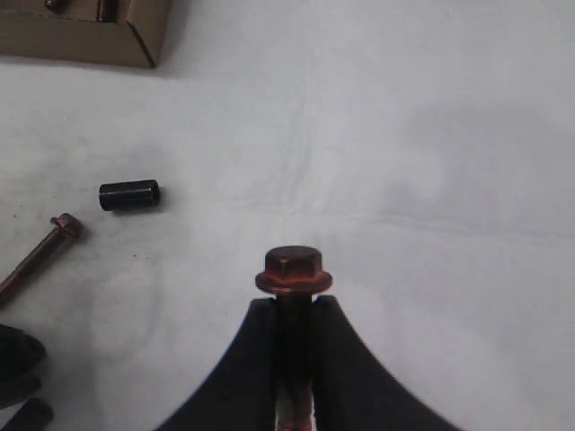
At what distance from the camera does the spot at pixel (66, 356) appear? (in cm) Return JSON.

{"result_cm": 26.4}

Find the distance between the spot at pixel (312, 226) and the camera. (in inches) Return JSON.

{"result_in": 11.2}

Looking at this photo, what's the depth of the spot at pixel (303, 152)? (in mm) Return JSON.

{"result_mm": 295}

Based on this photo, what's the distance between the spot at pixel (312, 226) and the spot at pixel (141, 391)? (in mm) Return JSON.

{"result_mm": 140}

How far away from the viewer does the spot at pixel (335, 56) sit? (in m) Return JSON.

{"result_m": 0.311}

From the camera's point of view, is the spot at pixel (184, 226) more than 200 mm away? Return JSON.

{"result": true}

